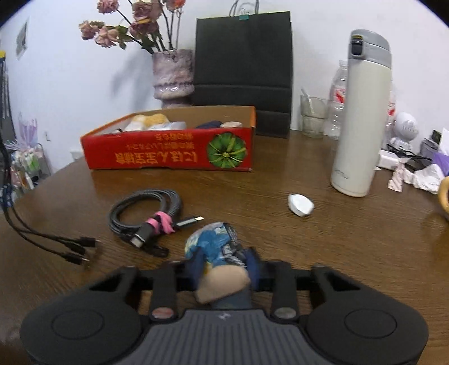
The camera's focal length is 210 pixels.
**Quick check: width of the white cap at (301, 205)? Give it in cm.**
Best guess: 3.2 centimeters.

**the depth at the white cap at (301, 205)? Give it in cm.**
Looks like 22.5 centimeters.

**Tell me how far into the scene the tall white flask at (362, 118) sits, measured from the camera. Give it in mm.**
About 200 millimeters.

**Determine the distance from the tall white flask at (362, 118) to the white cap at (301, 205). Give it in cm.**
Looks like 13.7 centimeters.

